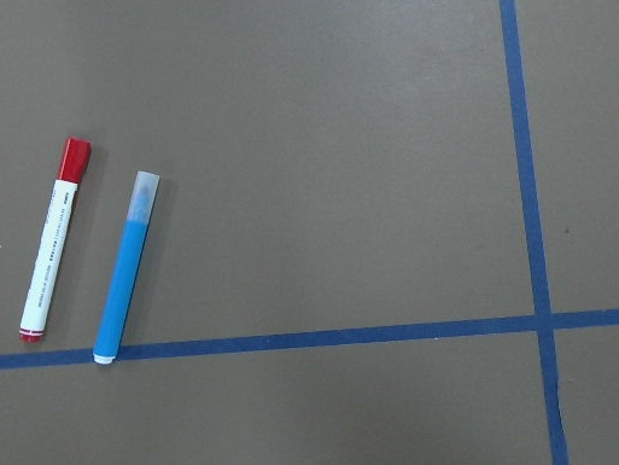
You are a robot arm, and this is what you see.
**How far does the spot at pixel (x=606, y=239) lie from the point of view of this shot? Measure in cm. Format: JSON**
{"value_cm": 36.5}

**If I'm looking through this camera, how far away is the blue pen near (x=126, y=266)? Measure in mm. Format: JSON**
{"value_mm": 378}

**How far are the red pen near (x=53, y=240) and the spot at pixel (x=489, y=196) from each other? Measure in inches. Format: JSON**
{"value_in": 11.7}

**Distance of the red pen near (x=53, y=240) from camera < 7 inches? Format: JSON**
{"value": false}

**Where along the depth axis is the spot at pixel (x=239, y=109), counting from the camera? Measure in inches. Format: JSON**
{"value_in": 15.3}

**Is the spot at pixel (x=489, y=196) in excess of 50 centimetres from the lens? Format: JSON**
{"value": false}

